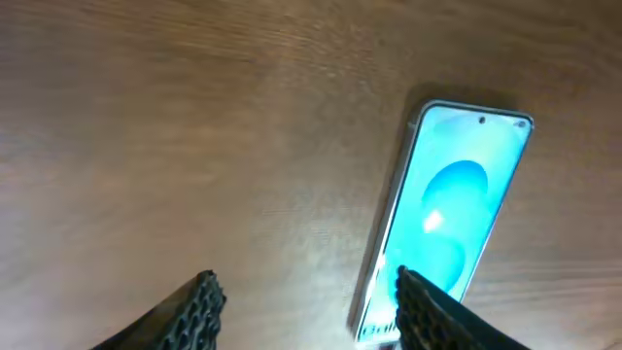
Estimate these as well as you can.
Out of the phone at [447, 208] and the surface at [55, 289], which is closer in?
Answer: The surface at [55, 289] is the nearer one.
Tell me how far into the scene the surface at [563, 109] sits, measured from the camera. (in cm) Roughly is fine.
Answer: 18cm from the camera.
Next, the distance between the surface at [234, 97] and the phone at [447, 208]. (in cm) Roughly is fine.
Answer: Just about 12cm.
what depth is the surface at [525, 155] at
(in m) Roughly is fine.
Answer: 0.18m from the camera.
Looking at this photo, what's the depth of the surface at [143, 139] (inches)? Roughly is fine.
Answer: The surface at [143, 139] sits about 4in away.
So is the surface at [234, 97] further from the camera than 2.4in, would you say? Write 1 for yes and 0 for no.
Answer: 1
